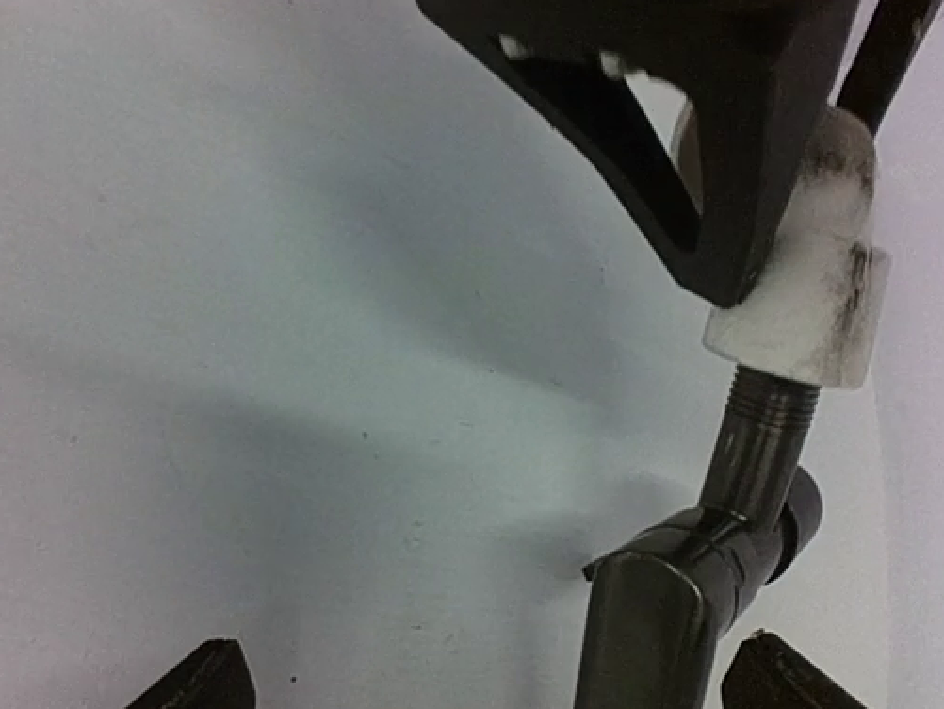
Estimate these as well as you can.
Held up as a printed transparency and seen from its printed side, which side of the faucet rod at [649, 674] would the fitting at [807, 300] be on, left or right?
right

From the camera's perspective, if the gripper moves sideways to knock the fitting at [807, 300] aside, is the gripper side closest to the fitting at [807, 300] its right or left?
right

